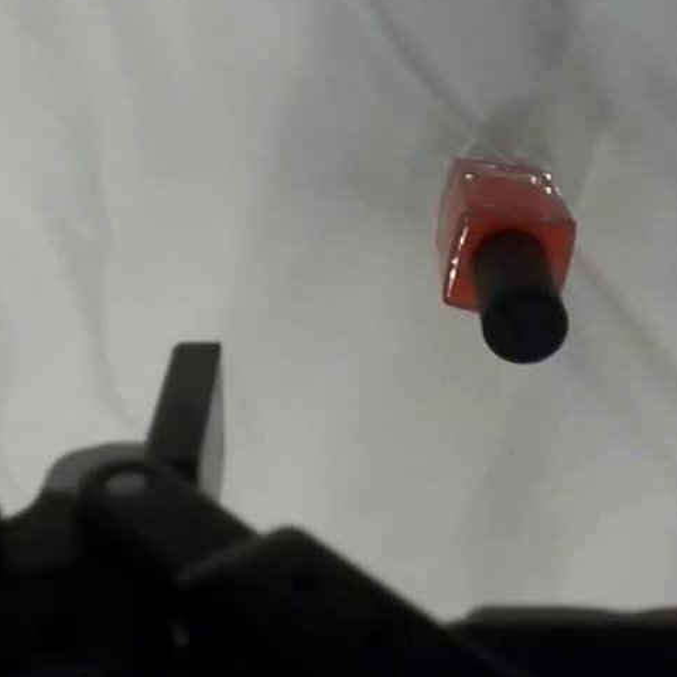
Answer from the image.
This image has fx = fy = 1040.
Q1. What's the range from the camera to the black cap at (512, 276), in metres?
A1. About 0.213 m.

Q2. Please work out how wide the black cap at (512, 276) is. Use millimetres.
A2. 16 mm wide.

